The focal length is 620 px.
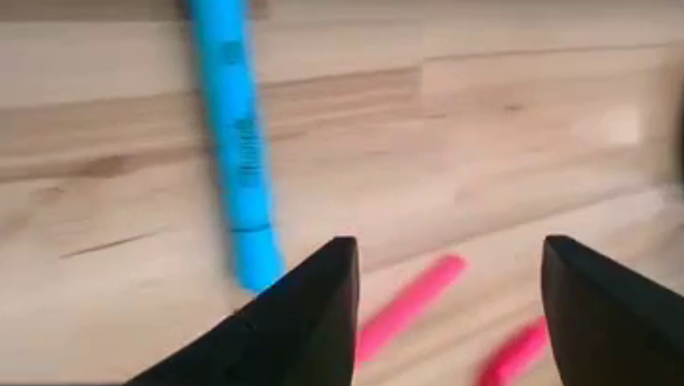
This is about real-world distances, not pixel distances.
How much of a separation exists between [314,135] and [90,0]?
0.320ft

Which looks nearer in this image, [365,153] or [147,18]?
[147,18]

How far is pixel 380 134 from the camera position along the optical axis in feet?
0.915

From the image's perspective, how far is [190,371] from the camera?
63 millimetres

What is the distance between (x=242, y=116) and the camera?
8.83 inches

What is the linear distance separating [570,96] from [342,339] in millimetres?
304

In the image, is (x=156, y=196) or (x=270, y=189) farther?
(x=270, y=189)

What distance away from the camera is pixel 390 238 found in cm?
29.2

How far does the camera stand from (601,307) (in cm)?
7.9

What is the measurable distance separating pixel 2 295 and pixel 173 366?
0.169 m

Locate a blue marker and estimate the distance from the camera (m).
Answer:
(232, 126), 0.225 m

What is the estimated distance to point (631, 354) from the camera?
7.2 cm

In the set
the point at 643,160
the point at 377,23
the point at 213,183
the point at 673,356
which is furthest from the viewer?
the point at 643,160

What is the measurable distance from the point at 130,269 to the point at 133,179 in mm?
32

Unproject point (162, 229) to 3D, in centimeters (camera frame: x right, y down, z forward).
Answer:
(-6.5, 1.3, 23.1)

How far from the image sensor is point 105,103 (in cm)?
21.3

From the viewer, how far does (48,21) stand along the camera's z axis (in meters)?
0.200

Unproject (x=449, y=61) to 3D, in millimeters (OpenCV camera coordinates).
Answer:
(53, -64, 294)
